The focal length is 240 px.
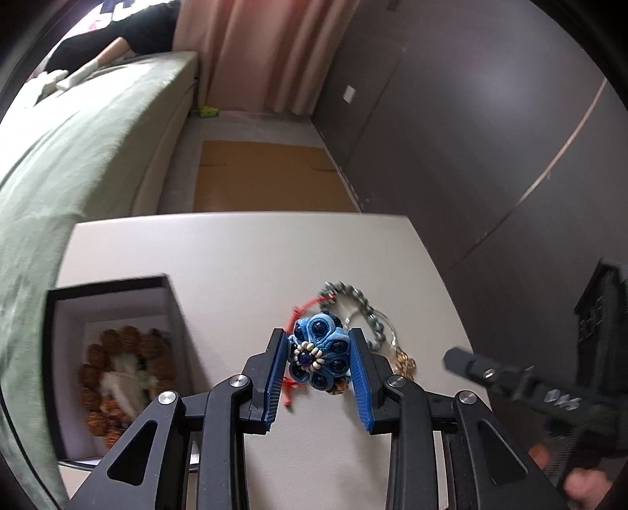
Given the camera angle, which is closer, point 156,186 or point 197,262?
point 197,262

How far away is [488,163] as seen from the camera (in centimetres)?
45.5

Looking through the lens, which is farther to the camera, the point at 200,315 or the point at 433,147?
the point at 433,147

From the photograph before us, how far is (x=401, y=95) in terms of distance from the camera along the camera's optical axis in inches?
27.01

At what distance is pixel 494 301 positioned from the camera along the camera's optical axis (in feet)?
1.597

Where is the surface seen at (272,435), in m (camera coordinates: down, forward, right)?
(0.116, 0.143, -0.031)

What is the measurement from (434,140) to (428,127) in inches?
2.26

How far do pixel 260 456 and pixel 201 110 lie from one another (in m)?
1.608

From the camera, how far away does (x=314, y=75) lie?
43.05 inches

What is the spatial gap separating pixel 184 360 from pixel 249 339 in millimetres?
54

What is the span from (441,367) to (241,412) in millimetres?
219

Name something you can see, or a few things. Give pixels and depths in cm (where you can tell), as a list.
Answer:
- open black box (117, 353): 11.7 cm
- blue fabric flower ornament (318, 350): 11.1 cm
- white table (236, 251): 21.6 cm
- green sofa (78, 148)
- grey bead bracelet (362, 304)
- red cord (297, 312)

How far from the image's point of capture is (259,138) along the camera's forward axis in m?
1.132

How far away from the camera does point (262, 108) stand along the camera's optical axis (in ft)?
4.005

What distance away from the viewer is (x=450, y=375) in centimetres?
20.9

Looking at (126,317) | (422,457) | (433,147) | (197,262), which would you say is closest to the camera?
(422,457)

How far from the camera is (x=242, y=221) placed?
237 millimetres

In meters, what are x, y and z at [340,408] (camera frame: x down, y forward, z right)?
(0.107, 0.169, 0.020)
